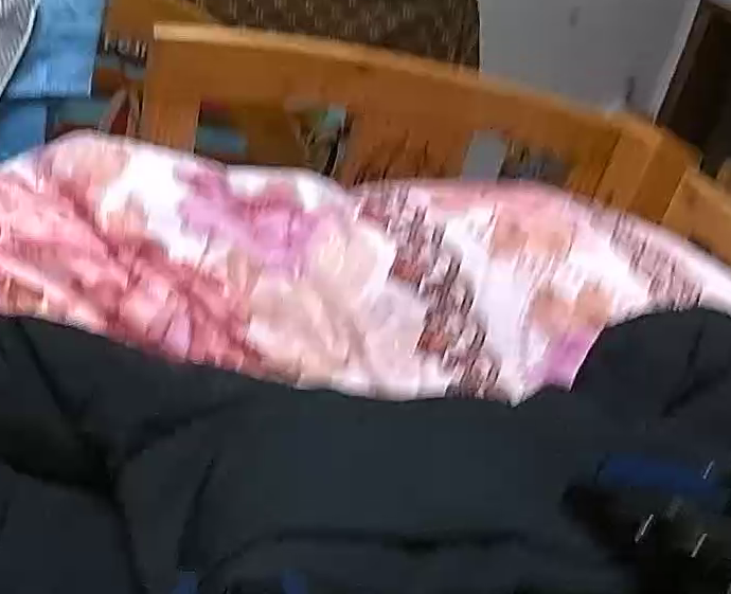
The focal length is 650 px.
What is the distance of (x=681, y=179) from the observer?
0.682 metres

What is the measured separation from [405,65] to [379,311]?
262 millimetres

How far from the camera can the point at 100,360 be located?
0.248 meters

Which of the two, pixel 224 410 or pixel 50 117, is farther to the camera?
pixel 50 117

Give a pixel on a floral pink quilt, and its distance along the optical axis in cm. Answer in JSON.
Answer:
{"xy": [125, 234], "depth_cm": 38.0}

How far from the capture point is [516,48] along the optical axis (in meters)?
2.411

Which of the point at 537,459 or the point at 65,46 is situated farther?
the point at 65,46

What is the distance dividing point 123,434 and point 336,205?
0.851 feet

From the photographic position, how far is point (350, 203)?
45.4cm

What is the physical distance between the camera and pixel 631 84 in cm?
271.4

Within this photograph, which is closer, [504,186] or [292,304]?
[292,304]

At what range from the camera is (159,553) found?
196mm

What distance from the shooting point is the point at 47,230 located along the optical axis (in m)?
0.366

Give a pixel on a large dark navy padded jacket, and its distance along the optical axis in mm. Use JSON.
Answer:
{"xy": [125, 510], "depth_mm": 215}

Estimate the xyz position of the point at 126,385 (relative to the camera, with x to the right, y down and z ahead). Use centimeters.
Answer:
(-9.5, 3.4, 24.4)

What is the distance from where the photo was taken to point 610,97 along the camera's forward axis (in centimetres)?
271.6

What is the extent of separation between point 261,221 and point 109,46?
55.2cm

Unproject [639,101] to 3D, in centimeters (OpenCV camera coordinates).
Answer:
(131.0, -95.9, 278.3)

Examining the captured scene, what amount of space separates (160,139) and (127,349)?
28.9cm
